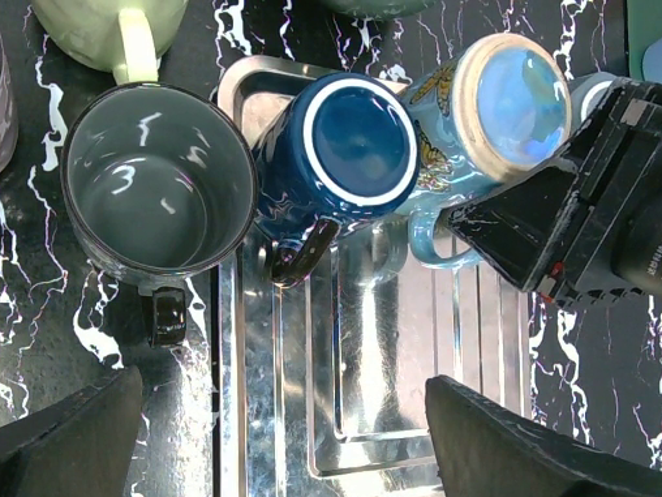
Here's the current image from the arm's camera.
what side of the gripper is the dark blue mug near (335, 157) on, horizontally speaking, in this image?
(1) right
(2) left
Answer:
1
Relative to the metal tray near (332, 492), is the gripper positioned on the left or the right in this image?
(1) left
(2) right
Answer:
1
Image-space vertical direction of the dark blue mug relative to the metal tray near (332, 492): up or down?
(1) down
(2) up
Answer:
2
